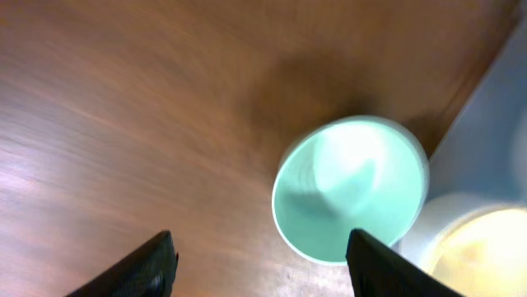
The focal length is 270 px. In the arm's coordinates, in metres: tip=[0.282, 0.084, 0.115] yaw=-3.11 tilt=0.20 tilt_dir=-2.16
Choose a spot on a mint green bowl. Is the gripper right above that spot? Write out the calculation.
Mint green bowl: at (352, 181)
Where the gripper would land: (244, 146)
Gap right in the picture ≈ 0.094 m
Gap up in the picture ≈ -0.033 m
Picture right, in the arm's axes = (cos(yaw), sin(yaw)) = (cos(-3.11), sin(-3.11)) = (-1.000, -0.032)
Picture up, in the arm's axes = (-sin(yaw), cos(yaw)) = (0.032, -1.000)
Move = gap right × picture right + gap up × picture up = 0.094 × (-1.000, -0.032) + (-0.033) × (0.032, -1.000) = (-0.095, 0.030) m
New position = tip + move = (0.282, 0.084) + (-0.095, 0.030) = (0.187, 0.114) m
Distance to move = √((-0.095)² + 0.030²) = 0.100 m
Lined up (within 0.02 m)? 0.100 ≥ 0.02, so no
